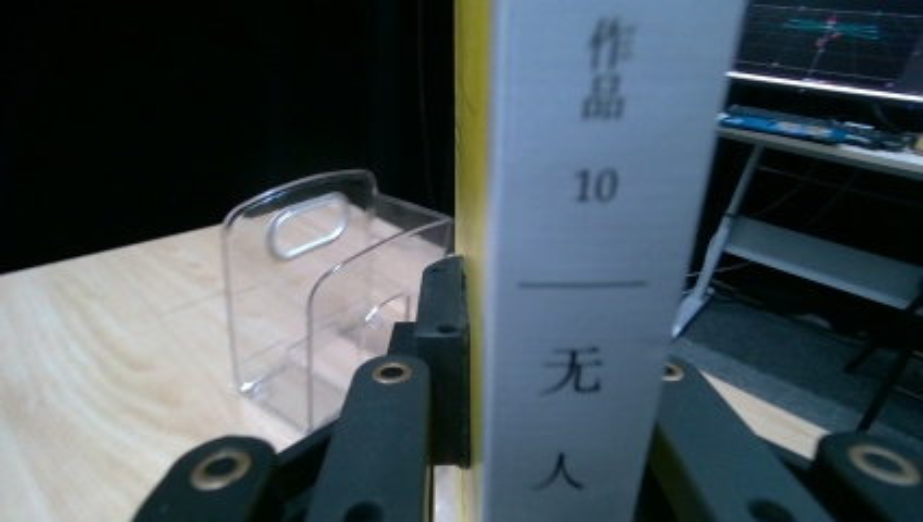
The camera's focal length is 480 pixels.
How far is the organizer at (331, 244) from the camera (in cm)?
37.5
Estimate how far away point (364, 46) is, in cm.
145.5
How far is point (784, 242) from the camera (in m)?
1.65
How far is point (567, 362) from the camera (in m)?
0.05
